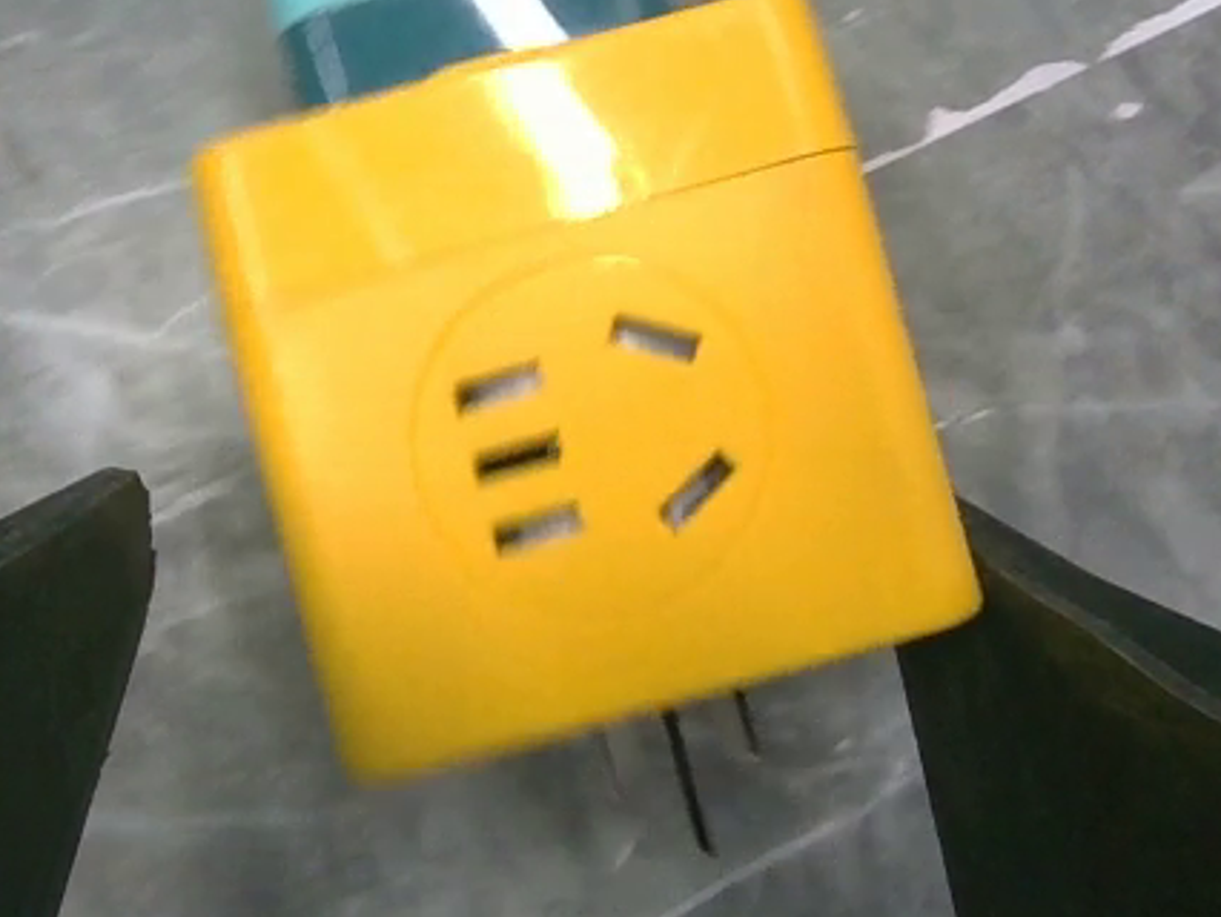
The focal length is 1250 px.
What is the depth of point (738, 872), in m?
0.169
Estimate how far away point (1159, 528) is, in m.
0.168
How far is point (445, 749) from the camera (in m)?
0.102
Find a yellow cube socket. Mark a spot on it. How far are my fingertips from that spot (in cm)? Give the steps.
Where the fingertips would meet: at (510, 506), depth ≈ 14.9 cm
Yellow cube socket: at (614, 511), depth ≈ 10.1 cm
Ahead = object depth - fingertip depth = 10.1 - 14.9 = -4.8 cm
Right of the fingertips ≈ 1.0 cm
Down from the fingertips ≈ -0.6 cm
Straight-line distance = √(ahead² + right² + down²) = √((-4.8)² + 1.0² + (-0.6)²) = 4.9 cm
